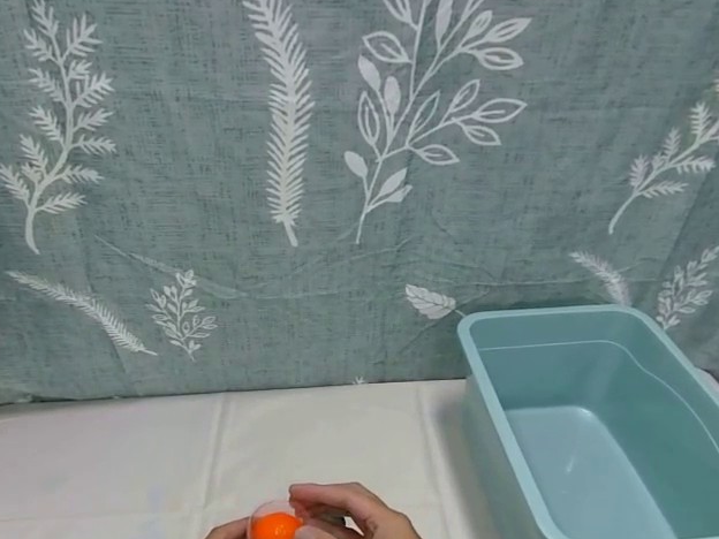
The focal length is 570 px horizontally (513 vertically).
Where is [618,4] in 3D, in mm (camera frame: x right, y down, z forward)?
(228, -258, 517)

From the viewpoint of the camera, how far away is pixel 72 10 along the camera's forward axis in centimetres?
46.6

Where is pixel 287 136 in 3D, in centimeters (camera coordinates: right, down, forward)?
(-6.8, -13.7, 54.0)

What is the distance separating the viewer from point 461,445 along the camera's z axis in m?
0.693

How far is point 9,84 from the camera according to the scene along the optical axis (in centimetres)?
49.5

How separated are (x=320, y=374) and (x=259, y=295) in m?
0.182

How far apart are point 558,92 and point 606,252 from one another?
0.234m

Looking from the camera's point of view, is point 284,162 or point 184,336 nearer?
point 284,162

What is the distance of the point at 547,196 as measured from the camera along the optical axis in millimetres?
627

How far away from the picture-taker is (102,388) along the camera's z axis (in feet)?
2.354

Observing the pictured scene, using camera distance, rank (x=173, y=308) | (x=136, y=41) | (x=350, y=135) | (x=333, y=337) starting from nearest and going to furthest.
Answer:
(x=136, y=41)
(x=350, y=135)
(x=173, y=308)
(x=333, y=337)

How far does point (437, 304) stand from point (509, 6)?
364mm

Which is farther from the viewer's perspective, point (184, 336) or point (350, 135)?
point (184, 336)

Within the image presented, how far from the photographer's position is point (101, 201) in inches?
22.33

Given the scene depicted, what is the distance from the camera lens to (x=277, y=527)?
1.433ft

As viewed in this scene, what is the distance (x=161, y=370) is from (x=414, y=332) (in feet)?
1.070

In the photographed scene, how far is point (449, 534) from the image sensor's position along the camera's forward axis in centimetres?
59.5

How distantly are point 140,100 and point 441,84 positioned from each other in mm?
274

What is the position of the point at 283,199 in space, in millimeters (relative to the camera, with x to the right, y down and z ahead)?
(-76, -77, 579)

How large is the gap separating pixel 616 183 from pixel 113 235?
536mm

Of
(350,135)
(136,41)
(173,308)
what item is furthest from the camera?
(173,308)

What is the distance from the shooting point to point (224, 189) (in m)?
0.565

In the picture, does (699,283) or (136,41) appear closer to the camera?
(136,41)
